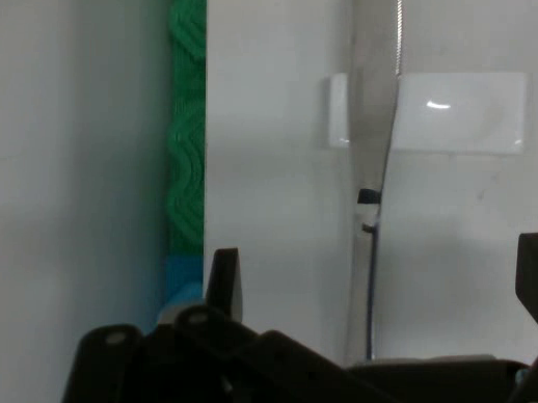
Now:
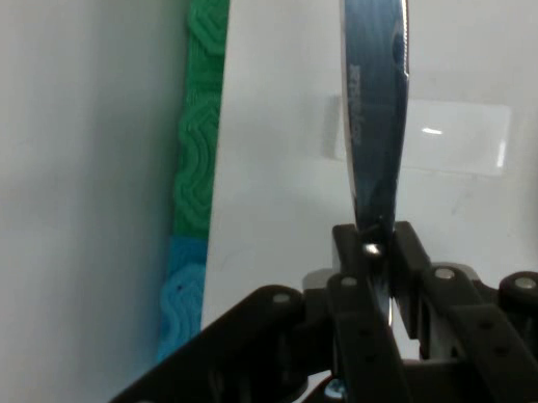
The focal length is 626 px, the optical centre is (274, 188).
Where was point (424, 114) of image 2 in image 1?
[430, 88]
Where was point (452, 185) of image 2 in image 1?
[470, 167]
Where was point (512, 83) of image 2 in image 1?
[530, 45]
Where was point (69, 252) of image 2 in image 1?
[55, 279]
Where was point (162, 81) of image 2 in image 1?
[147, 91]
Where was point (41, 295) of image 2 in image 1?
[26, 328]
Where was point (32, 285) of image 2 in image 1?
[16, 317]
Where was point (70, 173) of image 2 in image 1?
[50, 194]
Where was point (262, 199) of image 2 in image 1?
[256, 201]
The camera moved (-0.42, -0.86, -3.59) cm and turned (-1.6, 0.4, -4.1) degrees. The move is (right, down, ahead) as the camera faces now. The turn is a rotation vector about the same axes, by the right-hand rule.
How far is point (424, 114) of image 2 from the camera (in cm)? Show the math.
Match in image 1: (430, 88)
Lens distortion: small
Without the rotation = (430, 88) rotated by (1.6, -0.4, 4.1) degrees = (433, 82)
Disparity in y = 82 - 114 = -32 px
Pixels from centre = 82 - 188 = -106 px
Depth = (focal length * move down - pixels from centre * move ahead) / disparity = (626 * (-0.86) - (-106) * (-3.59)) / (-32) = (-538.36 - 380.54) / (-32) = -918.9 / (-32) = 28.7 cm
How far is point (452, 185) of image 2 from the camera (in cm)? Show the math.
Match in image 1: (470, 167)
Lens distortion: small
Without the rotation = (470, 167) rotated by (1.6, -0.4, 4.1) degrees = (467, 163)
Disparity in y = 163 - 185 = -22 px
Pixels from centre = 163 - 188 = -25 px
Depth = (focal length * move down - pixels from centre * move ahead) / disparity = (626 * (-0.86) - (-25) * (-3.59)) / (-22) = (-538.36 - 89.75) / (-22) = -628.11 / (-22) = 28.6 cm
